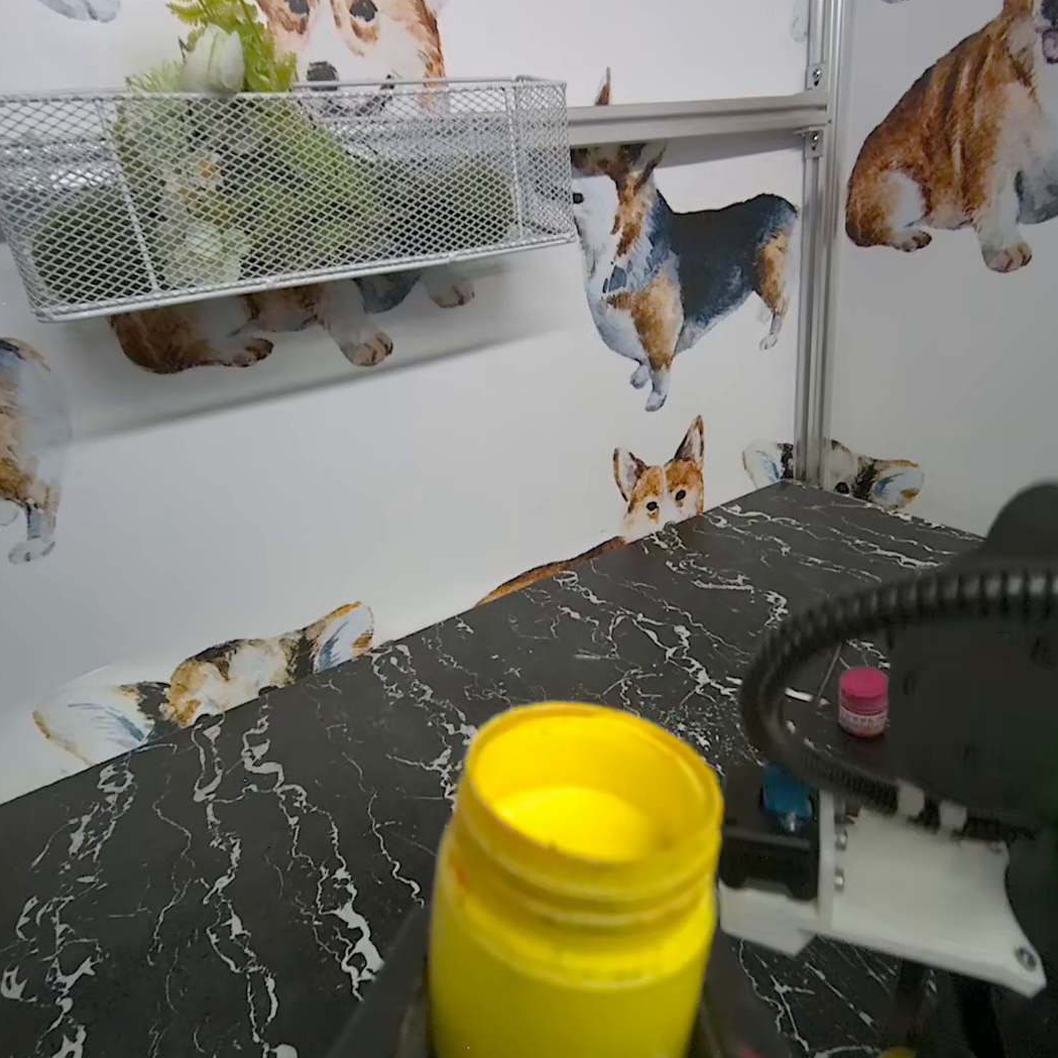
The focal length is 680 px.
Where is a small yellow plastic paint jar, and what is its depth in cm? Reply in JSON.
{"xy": [573, 920], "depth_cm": 6.7}
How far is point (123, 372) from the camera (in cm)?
53.8
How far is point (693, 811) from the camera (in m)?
0.073
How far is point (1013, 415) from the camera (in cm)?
74.0
